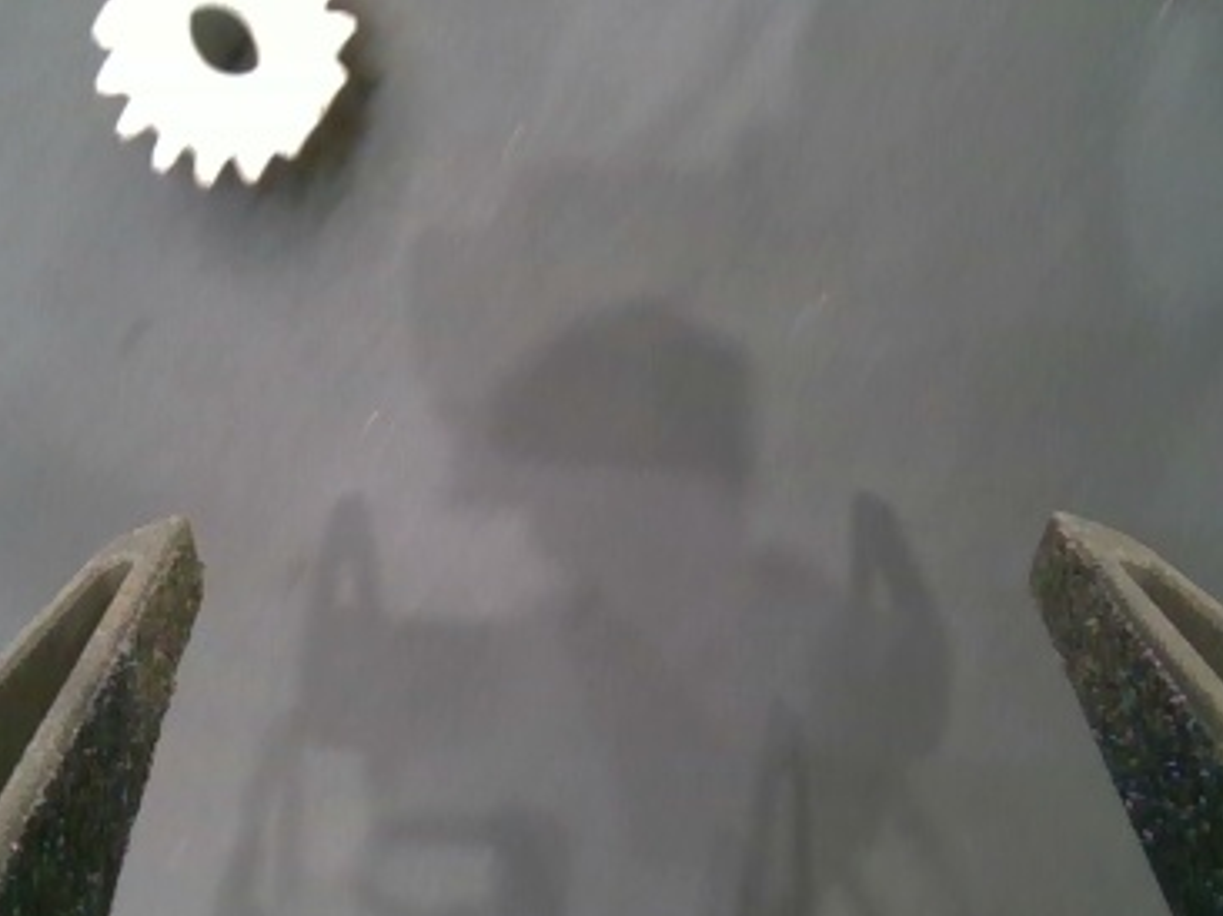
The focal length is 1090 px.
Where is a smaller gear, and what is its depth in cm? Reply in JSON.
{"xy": [222, 65], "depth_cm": 18.9}
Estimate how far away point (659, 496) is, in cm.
21.7
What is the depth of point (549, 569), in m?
0.222
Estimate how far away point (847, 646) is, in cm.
22.1
